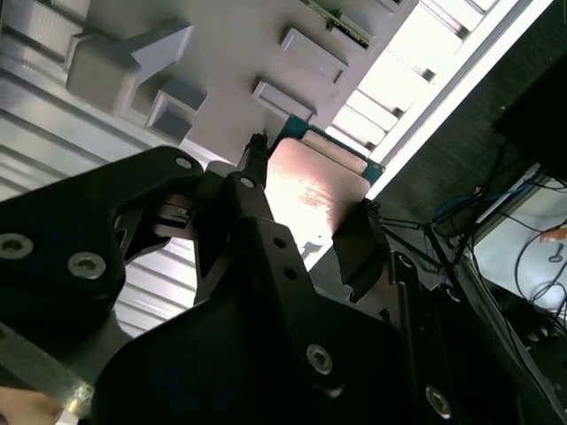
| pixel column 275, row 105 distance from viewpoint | 305 mm |
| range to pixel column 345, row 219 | 150 mm |
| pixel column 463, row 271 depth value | 1099 mm |
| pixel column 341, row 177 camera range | 139 mm |
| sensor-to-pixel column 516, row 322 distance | 1668 mm |
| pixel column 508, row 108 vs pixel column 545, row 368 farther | Pixel column 545, row 368 |
